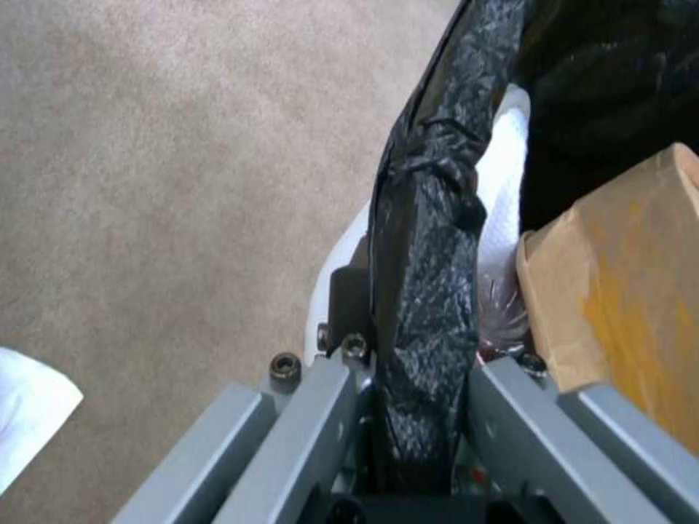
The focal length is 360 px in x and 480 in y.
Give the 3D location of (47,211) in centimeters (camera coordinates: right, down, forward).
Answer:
(-37.9, -4.6, 44.4)

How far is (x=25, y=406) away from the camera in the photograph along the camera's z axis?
0.37 meters

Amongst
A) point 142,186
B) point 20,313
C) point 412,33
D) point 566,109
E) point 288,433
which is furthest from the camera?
point 412,33

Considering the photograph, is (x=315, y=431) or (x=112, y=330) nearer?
(x=315, y=431)

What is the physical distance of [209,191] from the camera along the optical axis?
0.56 m

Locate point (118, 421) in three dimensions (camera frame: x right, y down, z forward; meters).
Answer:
(-0.269, 0.140, 0.411)

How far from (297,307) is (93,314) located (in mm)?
270

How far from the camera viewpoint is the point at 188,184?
546 millimetres

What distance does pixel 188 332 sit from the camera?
1.573ft

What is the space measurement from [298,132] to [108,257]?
0.37 m

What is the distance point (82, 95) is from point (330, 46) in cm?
51.4

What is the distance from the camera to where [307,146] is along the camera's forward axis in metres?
0.70

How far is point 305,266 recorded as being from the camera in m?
0.61

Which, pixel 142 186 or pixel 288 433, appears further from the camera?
pixel 142 186

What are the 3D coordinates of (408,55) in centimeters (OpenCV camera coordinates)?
(16.6, -43.3, 100.1)

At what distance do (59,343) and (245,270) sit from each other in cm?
23.2

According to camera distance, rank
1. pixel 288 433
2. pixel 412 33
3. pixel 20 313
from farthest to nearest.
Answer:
pixel 412 33 → pixel 20 313 → pixel 288 433

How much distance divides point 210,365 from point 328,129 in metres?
0.44

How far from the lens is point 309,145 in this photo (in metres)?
0.70

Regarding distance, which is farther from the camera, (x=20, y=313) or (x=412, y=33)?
(x=412, y=33)

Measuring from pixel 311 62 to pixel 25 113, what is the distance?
0.51 m

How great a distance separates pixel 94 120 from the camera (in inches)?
19.97

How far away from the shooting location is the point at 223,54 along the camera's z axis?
0.67 metres
